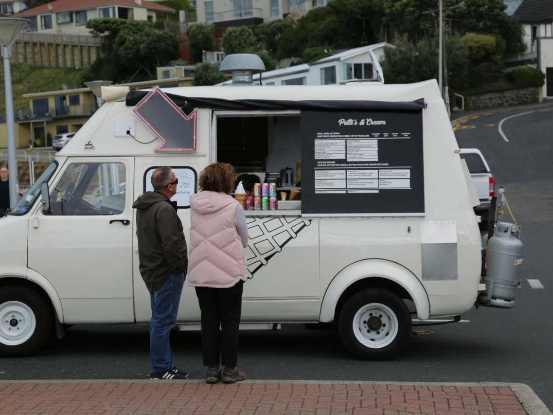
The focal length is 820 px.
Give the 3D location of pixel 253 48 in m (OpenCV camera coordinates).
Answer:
(-2.20, -14.99, 77.68)

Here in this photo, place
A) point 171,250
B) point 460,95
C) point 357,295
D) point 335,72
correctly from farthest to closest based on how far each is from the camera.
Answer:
1. point 460,95
2. point 335,72
3. point 357,295
4. point 171,250

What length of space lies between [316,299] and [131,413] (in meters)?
2.58

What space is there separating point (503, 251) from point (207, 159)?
2.98 meters

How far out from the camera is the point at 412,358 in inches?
321

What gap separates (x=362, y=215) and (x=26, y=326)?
135 inches

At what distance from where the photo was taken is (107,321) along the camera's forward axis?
7935 millimetres

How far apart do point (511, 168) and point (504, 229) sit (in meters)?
25.0

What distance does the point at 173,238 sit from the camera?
668 cm

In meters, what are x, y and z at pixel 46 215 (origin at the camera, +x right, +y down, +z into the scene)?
(-2.22, 0.08, 7.94)

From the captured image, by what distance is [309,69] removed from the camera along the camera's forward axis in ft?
146

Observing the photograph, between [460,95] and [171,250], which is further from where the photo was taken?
[460,95]

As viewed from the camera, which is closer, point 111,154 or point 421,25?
point 111,154

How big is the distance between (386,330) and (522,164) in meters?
26.6

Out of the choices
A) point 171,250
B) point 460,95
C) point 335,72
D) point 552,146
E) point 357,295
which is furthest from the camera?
point 460,95

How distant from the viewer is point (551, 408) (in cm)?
628

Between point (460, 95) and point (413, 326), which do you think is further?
point (460, 95)

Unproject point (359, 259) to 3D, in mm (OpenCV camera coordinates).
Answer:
(783, 493, 7816)

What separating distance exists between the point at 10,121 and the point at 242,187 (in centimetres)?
679

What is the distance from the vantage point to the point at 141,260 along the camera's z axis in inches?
270

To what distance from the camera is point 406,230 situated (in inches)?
309

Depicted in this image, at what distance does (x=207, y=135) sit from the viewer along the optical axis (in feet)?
26.2

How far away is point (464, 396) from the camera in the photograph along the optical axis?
6.29 metres
